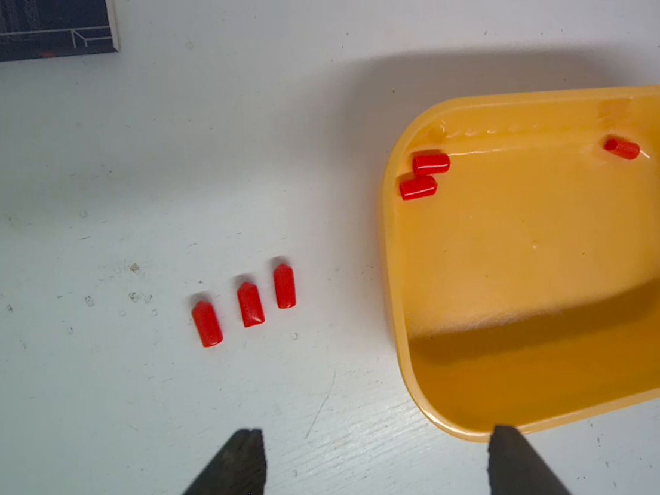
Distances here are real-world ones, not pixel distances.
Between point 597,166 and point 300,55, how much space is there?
22.2 cm

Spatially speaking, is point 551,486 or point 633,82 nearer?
point 551,486

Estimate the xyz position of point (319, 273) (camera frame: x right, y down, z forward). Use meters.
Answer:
(-0.004, 0.014, 0.253)

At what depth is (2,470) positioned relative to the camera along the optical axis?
0.239 m

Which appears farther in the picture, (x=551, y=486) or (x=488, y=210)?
(x=488, y=210)

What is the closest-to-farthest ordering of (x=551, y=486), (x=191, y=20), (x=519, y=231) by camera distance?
(x=551, y=486) < (x=191, y=20) < (x=519, y=231)

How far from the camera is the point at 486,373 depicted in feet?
0.835

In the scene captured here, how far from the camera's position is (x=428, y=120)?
20.1 cm

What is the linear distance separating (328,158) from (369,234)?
52 mm

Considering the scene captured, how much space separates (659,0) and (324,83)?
27.5cm

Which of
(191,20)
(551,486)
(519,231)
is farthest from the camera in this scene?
(519,231)

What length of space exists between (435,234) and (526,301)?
0.261ft

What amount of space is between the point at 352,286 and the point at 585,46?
0.238 metres

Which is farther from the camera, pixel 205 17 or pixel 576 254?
pixel 576 254

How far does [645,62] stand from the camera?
10.74 inches

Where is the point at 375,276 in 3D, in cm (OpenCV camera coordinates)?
(3.1, 1.7, 25.6)

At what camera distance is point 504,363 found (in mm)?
259

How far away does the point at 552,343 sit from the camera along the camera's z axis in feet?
0.877

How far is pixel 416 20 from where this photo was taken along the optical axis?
0.833 ft

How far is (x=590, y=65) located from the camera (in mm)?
268

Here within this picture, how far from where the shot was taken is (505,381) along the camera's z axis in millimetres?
247

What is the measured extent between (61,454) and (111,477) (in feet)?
0.094

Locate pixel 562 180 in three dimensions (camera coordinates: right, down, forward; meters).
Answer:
(0.167, -0.045, 0.266)
